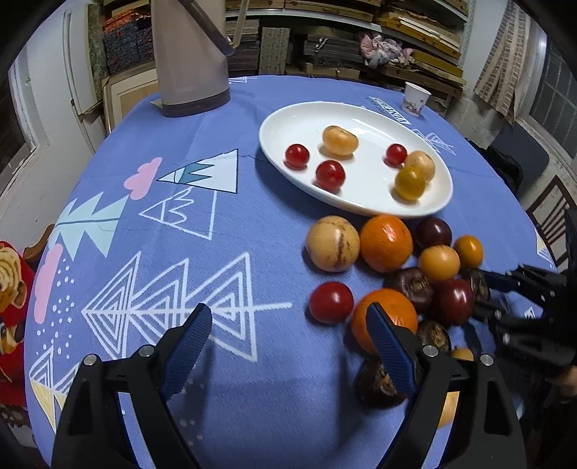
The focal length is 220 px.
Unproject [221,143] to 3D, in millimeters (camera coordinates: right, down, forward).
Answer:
(-99, -148, 285)

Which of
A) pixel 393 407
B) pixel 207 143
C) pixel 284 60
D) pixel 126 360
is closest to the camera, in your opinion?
pixel 126 360

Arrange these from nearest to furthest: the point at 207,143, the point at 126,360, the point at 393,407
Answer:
the point at 126,360, the point at 393,407, the point at 207,143

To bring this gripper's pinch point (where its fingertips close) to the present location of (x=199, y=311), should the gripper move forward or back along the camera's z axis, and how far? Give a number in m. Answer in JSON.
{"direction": "back", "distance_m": 0.028}

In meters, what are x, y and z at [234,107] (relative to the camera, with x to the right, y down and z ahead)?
(-0.108, -0.273, 0.369)

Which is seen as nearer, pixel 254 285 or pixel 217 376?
pixel 217 376

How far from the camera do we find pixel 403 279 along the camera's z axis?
159 mm

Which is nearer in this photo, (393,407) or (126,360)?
(126,360)

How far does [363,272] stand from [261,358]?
0.11 m

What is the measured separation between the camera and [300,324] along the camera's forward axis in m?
0.15

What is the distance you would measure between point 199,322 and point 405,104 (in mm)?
647

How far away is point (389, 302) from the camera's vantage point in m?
0.13

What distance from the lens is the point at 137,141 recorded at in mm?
293

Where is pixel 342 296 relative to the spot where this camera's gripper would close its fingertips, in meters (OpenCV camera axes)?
(0.035, -0.001, 0.011)

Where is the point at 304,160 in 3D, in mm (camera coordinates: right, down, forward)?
(16, -93, 229)

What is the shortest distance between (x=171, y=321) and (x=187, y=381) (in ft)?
0.15

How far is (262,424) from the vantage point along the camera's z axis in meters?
0.11

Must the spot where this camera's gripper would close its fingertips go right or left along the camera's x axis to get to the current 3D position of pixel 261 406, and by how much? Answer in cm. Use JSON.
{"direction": "left", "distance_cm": 1.8}

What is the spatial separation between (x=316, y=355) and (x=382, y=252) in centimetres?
9.0

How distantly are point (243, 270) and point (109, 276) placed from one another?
0.14 metres

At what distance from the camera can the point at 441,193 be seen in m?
0.22

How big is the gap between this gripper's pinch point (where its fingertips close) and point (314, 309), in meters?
0.02

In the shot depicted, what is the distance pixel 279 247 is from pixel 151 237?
126mm

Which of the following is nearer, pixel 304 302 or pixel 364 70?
pixel 304 302

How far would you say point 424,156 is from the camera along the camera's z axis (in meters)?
0.23

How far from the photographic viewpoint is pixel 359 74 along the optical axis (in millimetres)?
1092

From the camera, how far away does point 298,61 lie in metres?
1.17
